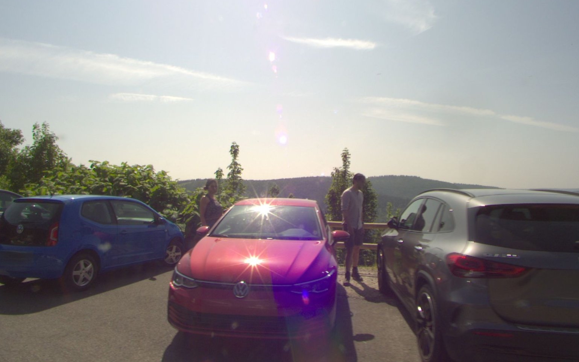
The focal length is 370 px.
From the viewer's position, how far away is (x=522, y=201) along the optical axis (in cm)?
300

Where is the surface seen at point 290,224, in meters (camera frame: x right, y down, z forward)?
(0.01, 0.75, 6.61)

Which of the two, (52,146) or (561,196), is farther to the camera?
(52,146)

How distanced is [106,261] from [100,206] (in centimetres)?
99

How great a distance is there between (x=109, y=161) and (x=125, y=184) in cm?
158

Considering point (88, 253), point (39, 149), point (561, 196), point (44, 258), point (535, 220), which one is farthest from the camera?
point (39, 149)

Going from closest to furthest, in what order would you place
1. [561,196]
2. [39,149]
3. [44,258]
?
[561,196], [44,258], [39,149]

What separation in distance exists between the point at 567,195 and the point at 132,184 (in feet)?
33.1

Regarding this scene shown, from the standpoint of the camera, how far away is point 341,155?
13.6 meters

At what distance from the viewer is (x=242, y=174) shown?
16128mm

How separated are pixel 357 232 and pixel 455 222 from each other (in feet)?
11.4

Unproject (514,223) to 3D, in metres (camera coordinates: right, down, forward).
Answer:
(1.79, 0.32, 2.93)

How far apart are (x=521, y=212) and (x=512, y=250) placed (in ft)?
1.45

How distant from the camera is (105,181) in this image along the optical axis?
11238 millimetres

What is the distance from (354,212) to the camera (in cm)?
658

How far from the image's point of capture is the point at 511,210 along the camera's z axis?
294 centimetres

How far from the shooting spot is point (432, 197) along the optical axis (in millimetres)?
4119

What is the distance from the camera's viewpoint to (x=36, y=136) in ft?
62.1

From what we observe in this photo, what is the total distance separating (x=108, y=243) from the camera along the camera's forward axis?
6214 millimetres

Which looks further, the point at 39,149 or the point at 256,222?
the point at 39,149

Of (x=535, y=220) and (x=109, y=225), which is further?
(x=109, y=225)

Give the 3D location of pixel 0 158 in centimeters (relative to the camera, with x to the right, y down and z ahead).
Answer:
(-2122, -156, 2716)

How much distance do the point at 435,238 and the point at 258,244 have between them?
1.82 meters
